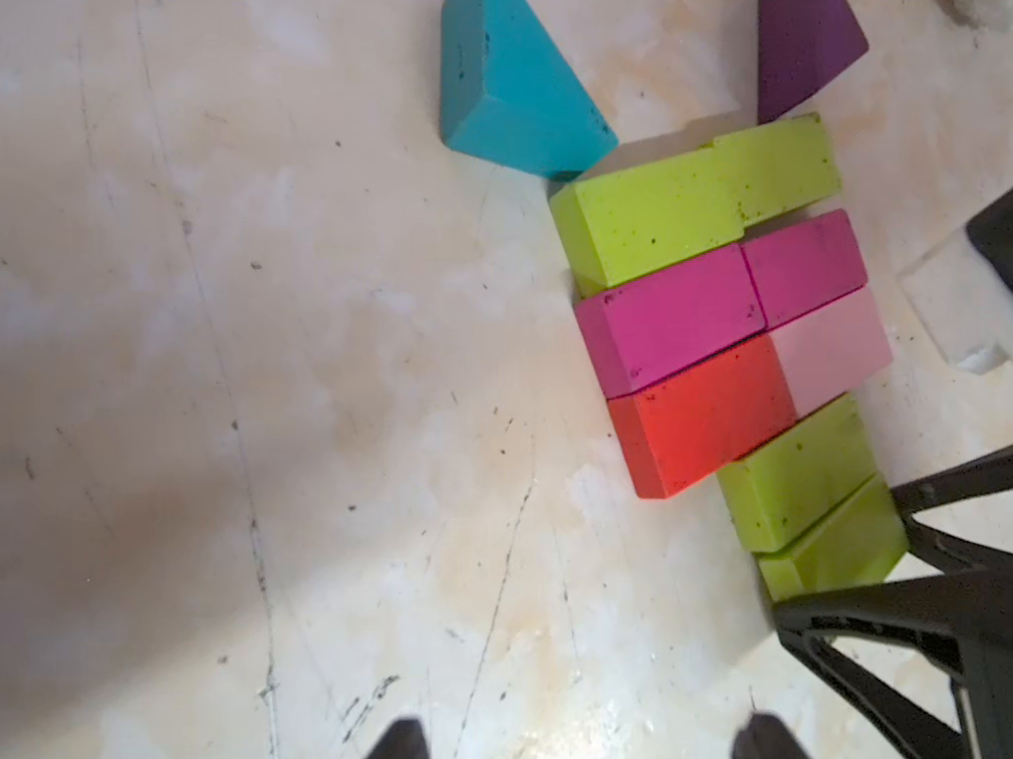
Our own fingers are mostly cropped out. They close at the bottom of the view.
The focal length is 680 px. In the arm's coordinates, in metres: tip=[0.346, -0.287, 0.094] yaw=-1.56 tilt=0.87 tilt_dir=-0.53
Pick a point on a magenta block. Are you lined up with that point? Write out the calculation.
Magenta block: at (661, 322)
Where the gripper would land if lowered straight down: (407, 674)
Gap right in the picture ~ 0.065 m
Gap up in the picture ~ 0.087 m
Picture right, in the arm's axes = (cos(yaw), sin(yaw)) = (cos(-1.56), sin(-1.56)) = (0.011, -1.000)
Picture up, in the arm's axes = (-sin(yaw), cos(yaw)) = (1.000, 0.011)
Move = gap right * picture right + gap up * picture up = 0.065 * (0.011, -1.000) + 0.087 * (1.000, 0.011) = (0.088, -0.064) m
Target = tip + move = (0.346, -0.287) + (0.088, -0.064) = (0.434, -0.351) m
Distance to move = sqrt(0.088**2 + (-0.064)**2) = 0.109 m
Lined up (within 0.02 m)? 0.109 >= 0.02, so no
